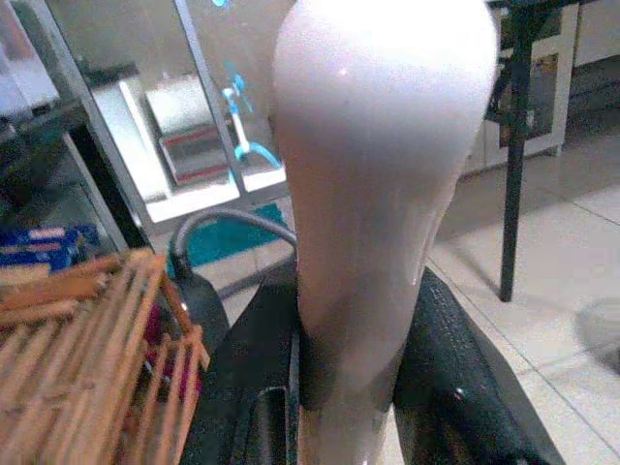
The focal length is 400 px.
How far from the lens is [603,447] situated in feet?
2.19

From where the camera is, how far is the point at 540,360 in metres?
0.81

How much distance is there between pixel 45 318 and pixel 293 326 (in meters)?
0.61

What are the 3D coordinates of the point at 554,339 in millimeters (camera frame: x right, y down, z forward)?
(520, 226, 844)

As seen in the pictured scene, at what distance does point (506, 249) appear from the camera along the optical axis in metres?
0.90

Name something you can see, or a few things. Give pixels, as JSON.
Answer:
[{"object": "pale pink plastic handles", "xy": [373, 194]}, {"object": "bright glass door", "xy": [195, 108]}]

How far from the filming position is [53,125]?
0.95 m

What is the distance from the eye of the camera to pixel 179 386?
2.302 ft

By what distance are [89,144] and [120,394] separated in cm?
100.9

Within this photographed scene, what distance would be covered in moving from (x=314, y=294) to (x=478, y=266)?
1.11 meters

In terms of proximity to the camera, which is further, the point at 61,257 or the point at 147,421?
the point at 61,257

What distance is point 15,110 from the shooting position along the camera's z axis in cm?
87.7

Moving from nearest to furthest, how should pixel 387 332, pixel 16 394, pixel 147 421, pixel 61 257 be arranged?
pixel 387 332 < pixel 16 394 < pixel 147 421 < pixel 61 257

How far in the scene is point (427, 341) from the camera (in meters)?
0.07

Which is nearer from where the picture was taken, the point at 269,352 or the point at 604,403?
the point at 269,352

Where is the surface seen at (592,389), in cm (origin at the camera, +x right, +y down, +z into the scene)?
(53.0, 29.4, 74.5)

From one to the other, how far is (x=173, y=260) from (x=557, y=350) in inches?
32.88

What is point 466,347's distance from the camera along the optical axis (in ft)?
0.21
